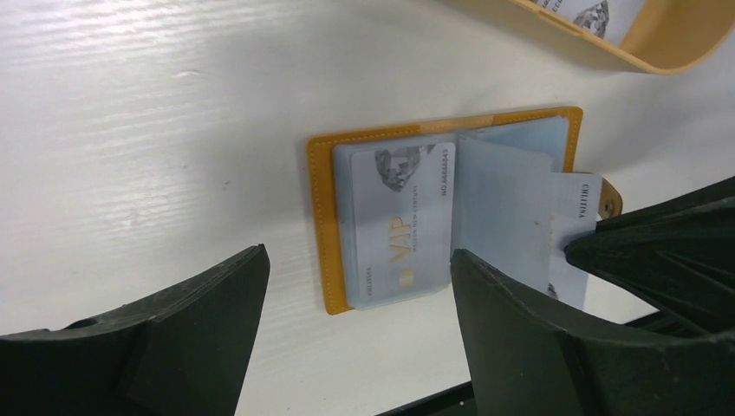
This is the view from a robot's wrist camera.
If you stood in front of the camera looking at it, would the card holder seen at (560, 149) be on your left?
Yes.
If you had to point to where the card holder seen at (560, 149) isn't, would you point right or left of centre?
Left.
